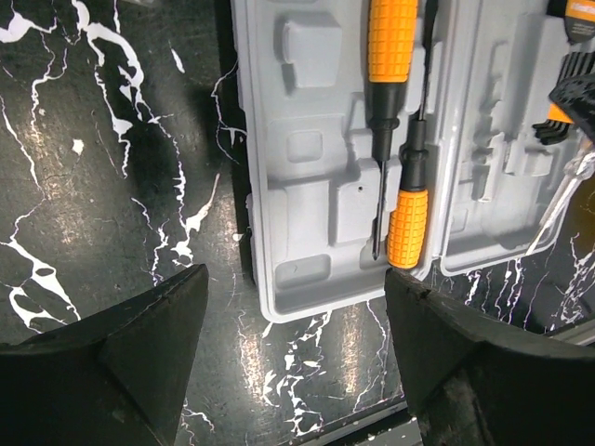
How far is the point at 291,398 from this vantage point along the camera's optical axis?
282mm

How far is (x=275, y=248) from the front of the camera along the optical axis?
0.207 meters

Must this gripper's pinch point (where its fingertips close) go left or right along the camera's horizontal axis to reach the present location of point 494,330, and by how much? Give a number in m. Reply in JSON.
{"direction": "right", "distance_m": 0.046}

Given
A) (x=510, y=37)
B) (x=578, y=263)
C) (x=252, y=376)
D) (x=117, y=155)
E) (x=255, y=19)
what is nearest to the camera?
(x=255, y=19)

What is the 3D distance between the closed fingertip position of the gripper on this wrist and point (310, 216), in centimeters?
6.6

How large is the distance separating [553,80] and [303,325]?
0.761 ft

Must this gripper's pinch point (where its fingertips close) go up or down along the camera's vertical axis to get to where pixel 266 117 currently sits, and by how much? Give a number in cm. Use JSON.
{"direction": "up", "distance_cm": 7.4}

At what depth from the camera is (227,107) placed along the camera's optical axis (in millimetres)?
181

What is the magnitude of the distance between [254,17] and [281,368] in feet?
0.733

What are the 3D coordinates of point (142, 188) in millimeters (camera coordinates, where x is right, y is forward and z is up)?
(-78, 180, 19)

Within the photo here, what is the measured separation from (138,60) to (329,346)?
0.222 m

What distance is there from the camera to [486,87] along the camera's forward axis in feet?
0.748

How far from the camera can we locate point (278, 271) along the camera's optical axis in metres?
0.219

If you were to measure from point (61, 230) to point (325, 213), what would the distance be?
0.137 m

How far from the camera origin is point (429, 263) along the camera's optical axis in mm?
244

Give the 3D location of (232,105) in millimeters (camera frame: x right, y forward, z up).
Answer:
(-33, 181, 61)

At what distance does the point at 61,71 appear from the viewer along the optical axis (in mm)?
150

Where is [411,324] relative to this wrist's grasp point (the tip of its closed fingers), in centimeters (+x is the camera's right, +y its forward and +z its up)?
(3.7, -3.6, -1.2)

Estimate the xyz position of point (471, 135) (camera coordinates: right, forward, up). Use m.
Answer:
(0.115, 0.240, 0.061)

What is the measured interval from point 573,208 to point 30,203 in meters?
0.407

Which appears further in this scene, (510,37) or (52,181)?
(510,37)

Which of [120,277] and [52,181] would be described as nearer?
[52,181]

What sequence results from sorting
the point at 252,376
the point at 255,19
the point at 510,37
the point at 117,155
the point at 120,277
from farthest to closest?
the point at 252,376, the point at 510,37, the point at 120,277, the point at 117,155, the point at 255,19

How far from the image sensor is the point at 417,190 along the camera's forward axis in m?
0.217

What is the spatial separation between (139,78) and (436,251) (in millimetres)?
204

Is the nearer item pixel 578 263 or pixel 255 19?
pixel 255 19

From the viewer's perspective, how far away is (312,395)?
0.952 ft
